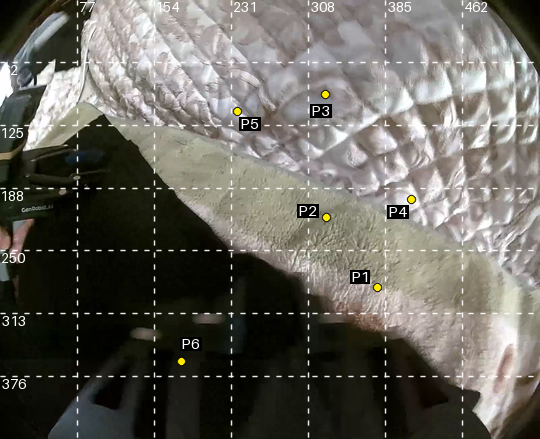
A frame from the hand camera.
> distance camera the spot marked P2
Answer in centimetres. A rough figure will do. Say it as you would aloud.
Fifteen centimetres.
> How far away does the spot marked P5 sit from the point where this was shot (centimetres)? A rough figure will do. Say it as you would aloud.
Nineteen centimetres.
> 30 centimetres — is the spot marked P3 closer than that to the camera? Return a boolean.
True
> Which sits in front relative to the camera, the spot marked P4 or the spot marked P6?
The spot marked P6.
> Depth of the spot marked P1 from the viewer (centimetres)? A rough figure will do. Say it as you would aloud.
Eleven centimetres.
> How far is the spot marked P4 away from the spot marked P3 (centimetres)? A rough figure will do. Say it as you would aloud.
Twelve centimetres.
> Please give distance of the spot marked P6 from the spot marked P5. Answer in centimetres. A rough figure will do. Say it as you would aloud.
Twenty-one centimetres.
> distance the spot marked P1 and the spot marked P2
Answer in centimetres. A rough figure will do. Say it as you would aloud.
Six centimetres.
